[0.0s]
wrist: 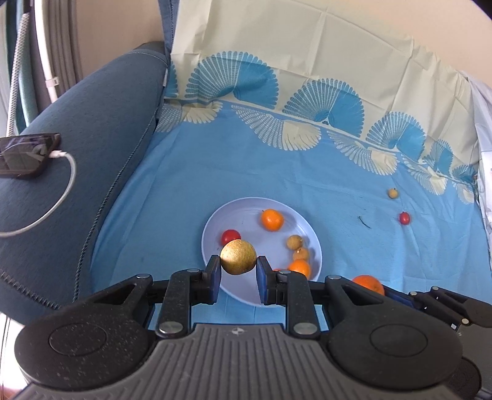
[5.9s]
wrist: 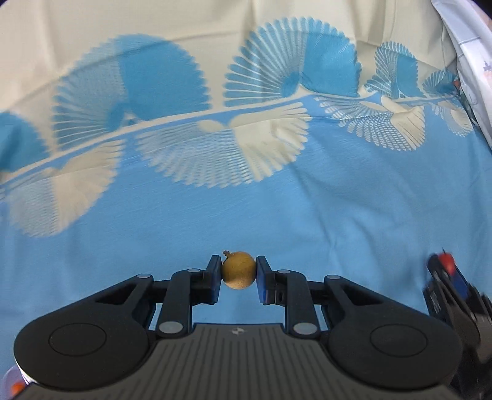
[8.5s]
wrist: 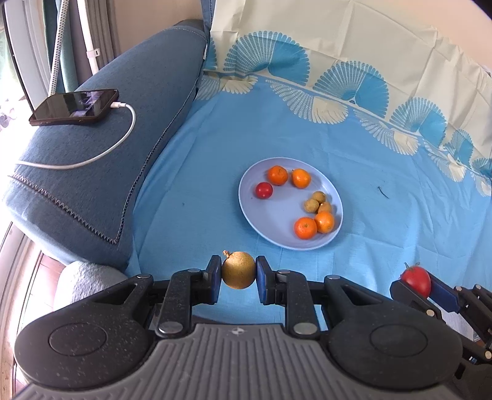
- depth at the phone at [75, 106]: 24.8 centimeters
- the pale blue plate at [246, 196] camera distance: 39.0 centimeters
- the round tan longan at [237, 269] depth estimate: 12.6 centimeters
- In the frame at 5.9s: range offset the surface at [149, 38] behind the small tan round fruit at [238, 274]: 11.2 centimeters
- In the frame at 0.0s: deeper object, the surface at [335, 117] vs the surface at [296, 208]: The surface at [335, 117]
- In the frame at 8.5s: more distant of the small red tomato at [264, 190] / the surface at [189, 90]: The surface at [189, 90]
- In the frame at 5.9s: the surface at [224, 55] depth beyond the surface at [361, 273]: 8.7 centimeters
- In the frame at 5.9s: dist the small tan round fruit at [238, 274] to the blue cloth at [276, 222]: 12.2 centimeters
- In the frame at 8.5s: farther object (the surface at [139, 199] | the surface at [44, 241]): The surface at [139, 199]
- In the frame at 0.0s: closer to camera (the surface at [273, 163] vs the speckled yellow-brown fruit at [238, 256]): The speckled yellow-brown fruit at [238, 256]
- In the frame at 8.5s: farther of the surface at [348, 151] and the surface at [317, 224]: The surface at [348, 151]
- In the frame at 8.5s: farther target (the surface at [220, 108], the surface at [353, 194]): The surface at [220, 108]
